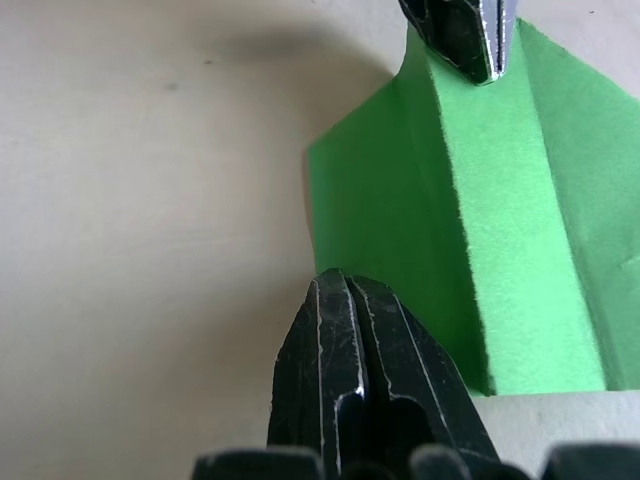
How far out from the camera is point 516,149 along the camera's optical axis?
10.4 centimetres

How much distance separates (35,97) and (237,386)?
0.327ft

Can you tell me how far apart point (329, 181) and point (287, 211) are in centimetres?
1.6

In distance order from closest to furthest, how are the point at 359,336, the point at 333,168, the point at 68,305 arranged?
the point at 359,336
the point at 68,305
the point at 333,168

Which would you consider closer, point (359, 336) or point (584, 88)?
point (359, 336)

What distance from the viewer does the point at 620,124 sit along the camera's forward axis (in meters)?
0.119

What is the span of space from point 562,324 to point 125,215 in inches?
4.38

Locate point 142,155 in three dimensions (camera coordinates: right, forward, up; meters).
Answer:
(-0.051, 0.111, 0.023)

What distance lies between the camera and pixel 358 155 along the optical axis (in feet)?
0.391

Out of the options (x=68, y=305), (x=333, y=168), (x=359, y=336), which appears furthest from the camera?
(x=333, y=168)

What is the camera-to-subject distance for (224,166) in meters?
0.114

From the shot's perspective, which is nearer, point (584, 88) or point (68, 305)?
point (68, 305)

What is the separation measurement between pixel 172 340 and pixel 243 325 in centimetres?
1.7

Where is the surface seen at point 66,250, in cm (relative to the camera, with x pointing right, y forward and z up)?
(-6.3, 9.6, -0.3)

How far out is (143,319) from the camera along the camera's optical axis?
0.305 ft

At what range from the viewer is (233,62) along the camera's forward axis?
0.130 metres

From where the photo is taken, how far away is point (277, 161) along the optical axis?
118mm

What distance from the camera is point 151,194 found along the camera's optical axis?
0.350 feet

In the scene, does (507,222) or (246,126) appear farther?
(246,126)

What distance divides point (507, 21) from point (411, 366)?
0.289ft

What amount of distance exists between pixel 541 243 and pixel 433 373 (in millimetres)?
52

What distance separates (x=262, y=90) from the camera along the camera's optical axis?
0.419 feet

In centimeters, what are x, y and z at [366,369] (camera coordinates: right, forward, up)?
(0.7, 6.3, -2.1)
